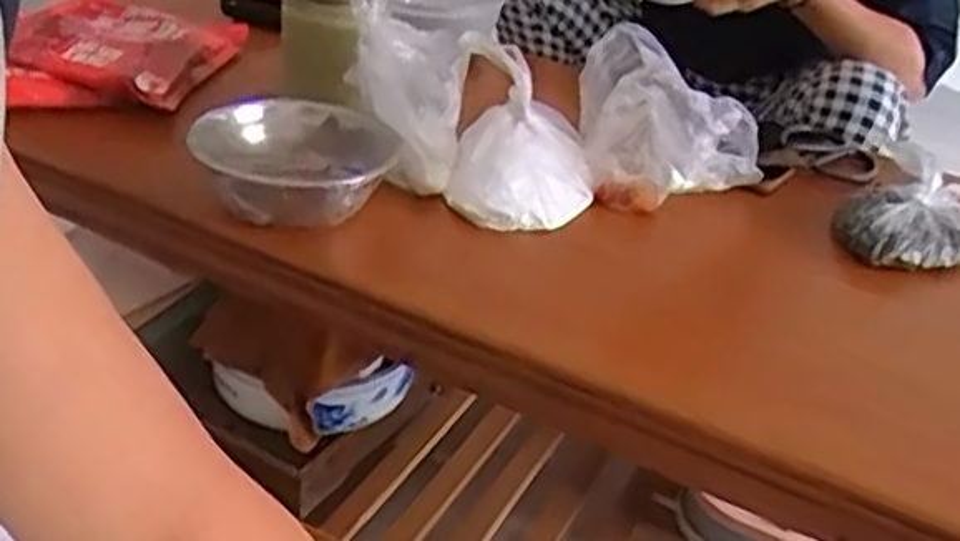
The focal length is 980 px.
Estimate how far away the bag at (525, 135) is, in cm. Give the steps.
Opposite edges: (493, 38), (493, 230)
Actual span ≈ 16.6 cm
Apparent span = 230 - 38 = 192 px
Depth = focal length · actual span / apparent span = 980 · 16.6 / 192 = 84.7 cm
